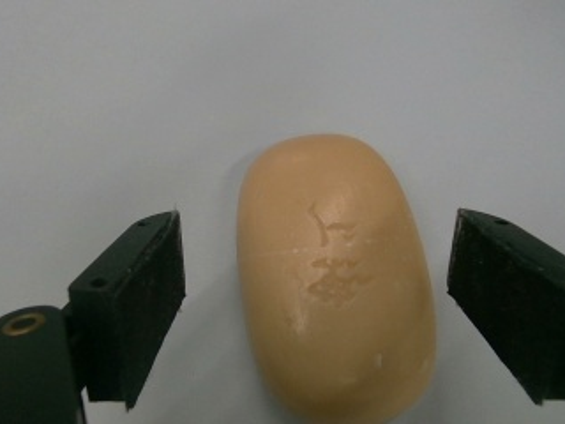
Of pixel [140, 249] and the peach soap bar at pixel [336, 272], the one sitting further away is the peach soap bar at pixel [336, 272].
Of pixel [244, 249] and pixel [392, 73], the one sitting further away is pixel [392, 73].
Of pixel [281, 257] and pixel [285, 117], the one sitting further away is pixel [285, 117].
